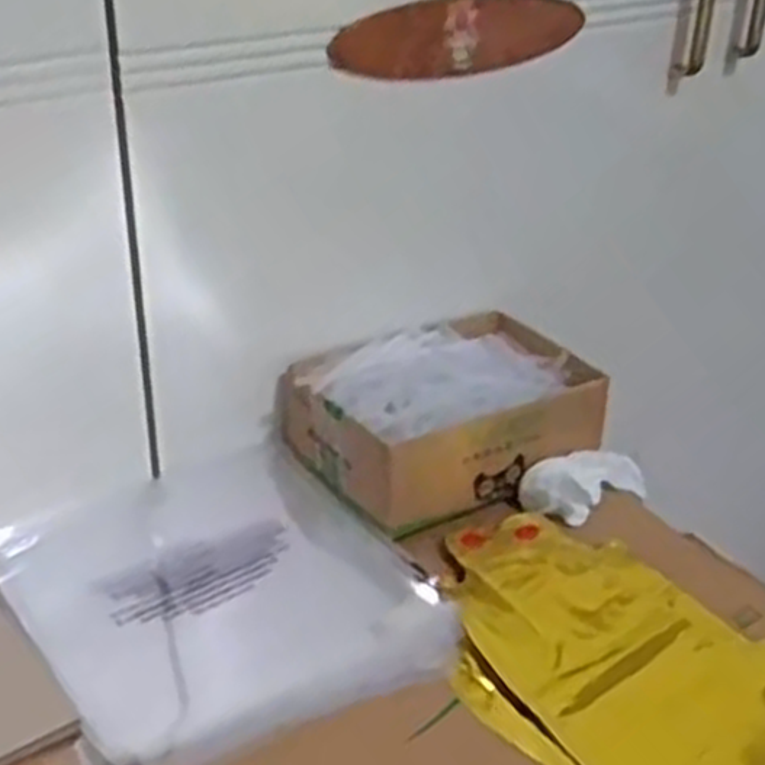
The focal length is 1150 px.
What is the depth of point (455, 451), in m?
0.737
